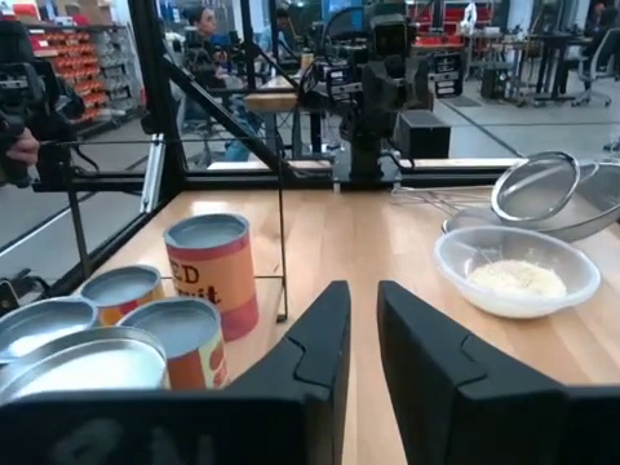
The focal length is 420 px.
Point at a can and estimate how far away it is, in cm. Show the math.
Position in the image: (206, 239)
Endpoints: (174, 282), (253, 273)
Size in pixels = sqrt((253 - 174)^2 + (282 - 273)^2) = 80 px
True size ≈ 5.7 cm
Depth = focal length * true size / size in pixels = 420 * 5.7 / 80 = 29.9 cm
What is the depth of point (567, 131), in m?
4.12
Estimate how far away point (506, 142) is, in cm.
378.9
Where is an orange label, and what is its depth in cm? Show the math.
Position in the image: (217, 279)
Endpoints: (175, 282), (254, 277)
Size in pixels = sqrt((254 - 175)^2 + (282 - 277)^2) = 79 px
True size ≈ 5.8 cm
Depth = focal length * true size / size in pixels = 420 * 5.8 / 79 = 30.8 cm
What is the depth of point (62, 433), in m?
0.03
